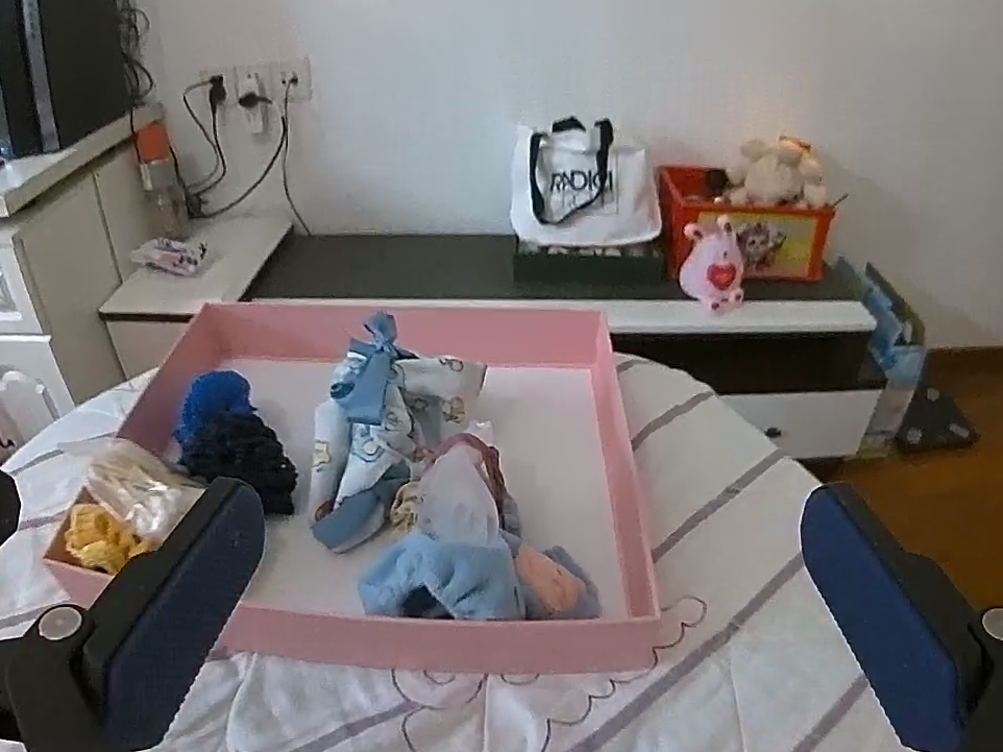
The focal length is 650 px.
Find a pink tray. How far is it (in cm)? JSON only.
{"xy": [549, 401], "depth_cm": 43.4}
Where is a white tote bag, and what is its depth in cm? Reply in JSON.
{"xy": [585, 188], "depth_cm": 126.5}
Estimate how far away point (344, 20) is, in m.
1.229
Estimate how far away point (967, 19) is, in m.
1.213
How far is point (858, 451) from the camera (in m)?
1.370
